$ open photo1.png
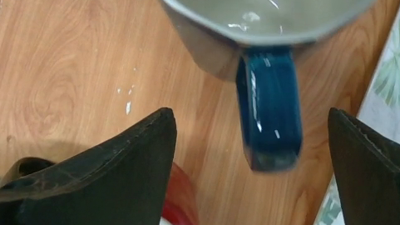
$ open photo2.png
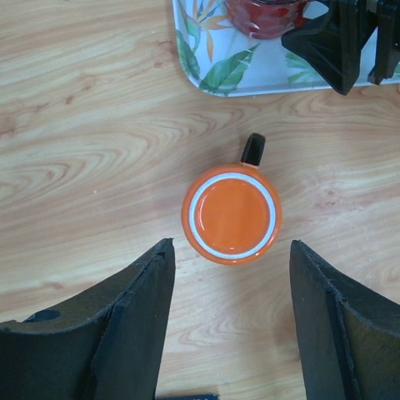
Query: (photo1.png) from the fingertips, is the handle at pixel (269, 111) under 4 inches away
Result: yes
